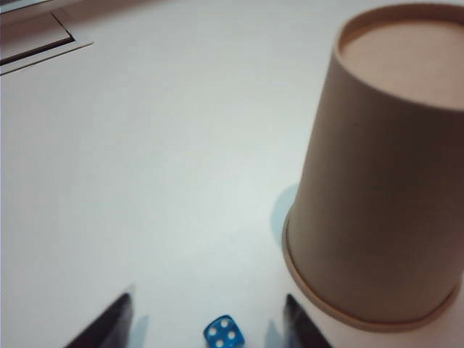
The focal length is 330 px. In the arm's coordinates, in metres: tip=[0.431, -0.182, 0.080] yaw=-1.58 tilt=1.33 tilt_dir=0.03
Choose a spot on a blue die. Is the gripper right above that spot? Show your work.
Blue die: pixel (224, 335)
Where the gripper would land: (222, 341)
Error right in the picture ≈ 0.001 m
Error up in the picture ≈ 0.003 m
Picture right, in the arm's axes = (cos(yaw), sin(yaw)) = (cos(-1.58), sin(-1.58)) = (-0.009, -1.000)
Picture up, in the arm's axes = (-sin(yaw), cos(yaw)) = (1.000, -0.009)
Move = error right * picture right + error up * picture up = 0.001 * (-0.009, -1.000) + 0.003 * (1.000, -0.009) = (0.003, -0.001) m
Target = tip + move = (0.431, -0.182) + (0.003, -0.001) = (0.434, -0.183) m
Distance to move = sqrt(0.003^2 + (-0.001)^2) = 0.003 m
Lined up (within 0.02 m)? 0.003 < 0.02, so yes
